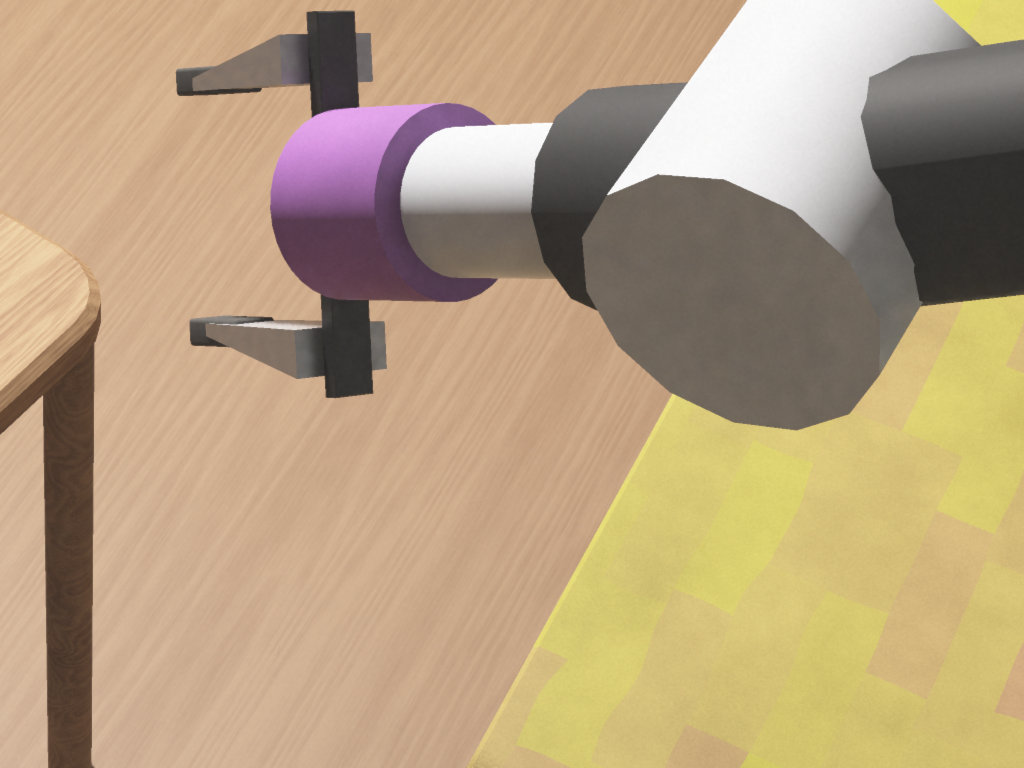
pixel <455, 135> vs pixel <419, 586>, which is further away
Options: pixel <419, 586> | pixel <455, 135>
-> pixel <419, 586>
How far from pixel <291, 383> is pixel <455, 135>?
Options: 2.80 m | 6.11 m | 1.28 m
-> 1.28 m
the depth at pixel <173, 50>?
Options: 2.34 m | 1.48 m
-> 2.34 m
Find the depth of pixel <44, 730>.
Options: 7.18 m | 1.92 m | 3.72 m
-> 1.92 m
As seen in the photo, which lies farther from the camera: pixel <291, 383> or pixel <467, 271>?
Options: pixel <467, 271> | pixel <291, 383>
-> pixel <291, 383>
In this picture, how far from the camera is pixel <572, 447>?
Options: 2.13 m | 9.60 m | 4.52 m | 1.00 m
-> 2.13 m
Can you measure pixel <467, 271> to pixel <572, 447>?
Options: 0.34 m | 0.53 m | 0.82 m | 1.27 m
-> 1.27 m
